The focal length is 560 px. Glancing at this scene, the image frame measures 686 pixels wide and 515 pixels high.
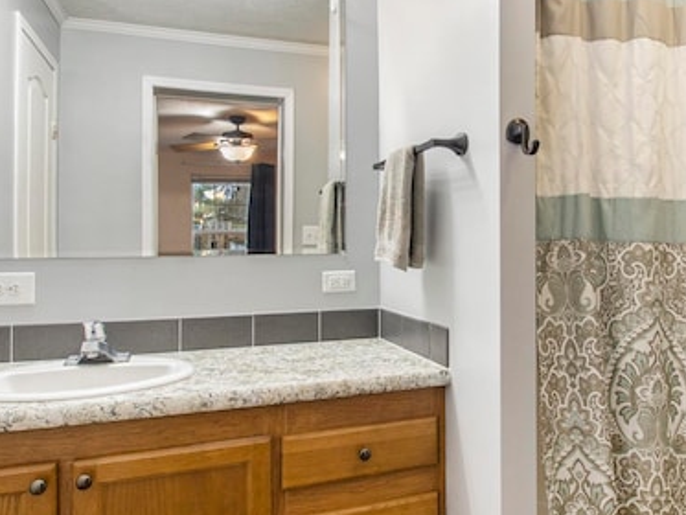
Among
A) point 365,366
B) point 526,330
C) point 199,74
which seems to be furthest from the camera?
point 199,74

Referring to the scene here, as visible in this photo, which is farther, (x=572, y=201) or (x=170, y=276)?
(x=170, y=276)

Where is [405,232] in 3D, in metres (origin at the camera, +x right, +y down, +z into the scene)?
(0.19, -0.07, 1.64)

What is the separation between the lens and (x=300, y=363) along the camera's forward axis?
1.76 metres

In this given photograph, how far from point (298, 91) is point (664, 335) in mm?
1474

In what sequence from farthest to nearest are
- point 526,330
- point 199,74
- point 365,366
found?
point 199,74 → point 365,366 → point 526,330

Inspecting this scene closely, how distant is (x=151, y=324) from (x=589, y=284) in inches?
55.2

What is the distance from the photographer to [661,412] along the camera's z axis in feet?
4.99

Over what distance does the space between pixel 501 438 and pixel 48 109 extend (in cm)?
169

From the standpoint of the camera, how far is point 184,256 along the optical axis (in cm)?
200

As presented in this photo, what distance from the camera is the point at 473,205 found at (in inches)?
57.3

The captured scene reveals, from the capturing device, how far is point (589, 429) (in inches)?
57.9

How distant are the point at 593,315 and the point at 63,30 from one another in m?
1.87

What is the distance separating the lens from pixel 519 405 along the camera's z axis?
4.43 feet

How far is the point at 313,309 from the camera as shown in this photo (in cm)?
211

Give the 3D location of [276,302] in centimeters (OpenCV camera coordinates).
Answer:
(-23, 16, 208)

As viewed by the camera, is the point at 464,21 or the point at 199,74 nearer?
the point at 464,21

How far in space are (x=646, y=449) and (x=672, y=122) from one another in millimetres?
939

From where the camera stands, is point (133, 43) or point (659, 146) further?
point (133, 43)

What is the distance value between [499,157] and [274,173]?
97 centimetres

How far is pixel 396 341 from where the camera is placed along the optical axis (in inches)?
78.4

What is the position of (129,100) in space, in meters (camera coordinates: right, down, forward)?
(-0.70, -0.53, 1.94)

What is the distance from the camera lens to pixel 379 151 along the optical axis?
2130 millimetres
